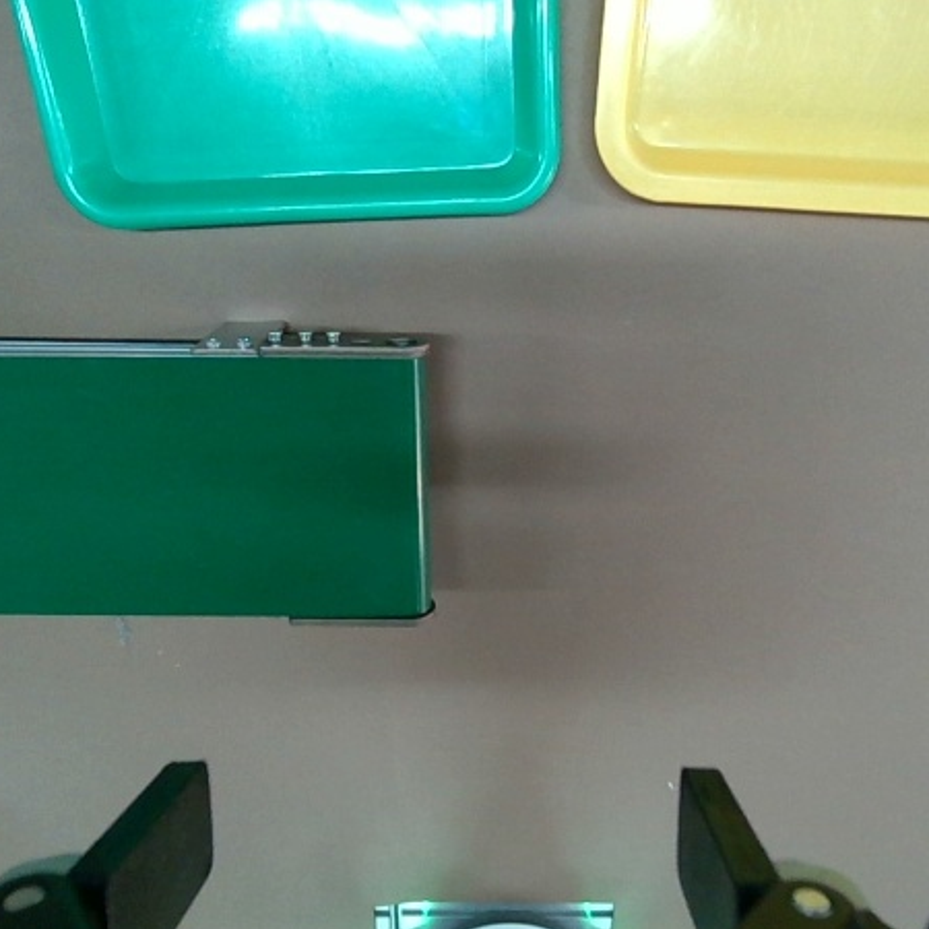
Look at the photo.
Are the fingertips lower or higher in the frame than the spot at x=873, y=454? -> lower
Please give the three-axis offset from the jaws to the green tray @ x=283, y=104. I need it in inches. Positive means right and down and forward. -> -3.9, -9.1, +10.6
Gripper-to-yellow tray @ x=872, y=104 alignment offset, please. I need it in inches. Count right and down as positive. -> +8.0, -9.1
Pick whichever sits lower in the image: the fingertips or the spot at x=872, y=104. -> the fingertips
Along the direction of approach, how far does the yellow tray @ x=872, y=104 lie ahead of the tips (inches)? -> 10.6
